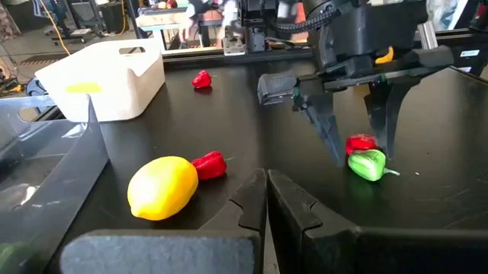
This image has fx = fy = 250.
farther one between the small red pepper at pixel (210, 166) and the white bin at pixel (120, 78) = white bin
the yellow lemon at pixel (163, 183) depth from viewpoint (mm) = 201
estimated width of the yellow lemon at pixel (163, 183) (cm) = 6
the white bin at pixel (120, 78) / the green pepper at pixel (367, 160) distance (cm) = 34
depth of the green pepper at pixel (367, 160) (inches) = 10
